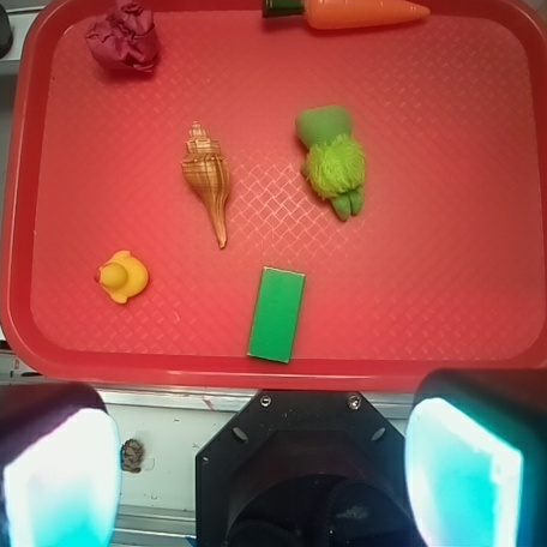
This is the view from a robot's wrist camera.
Is the paper at (122,37) small enough across to fit a 7 cm opening? Write 1 for yes and 0 for no.
1
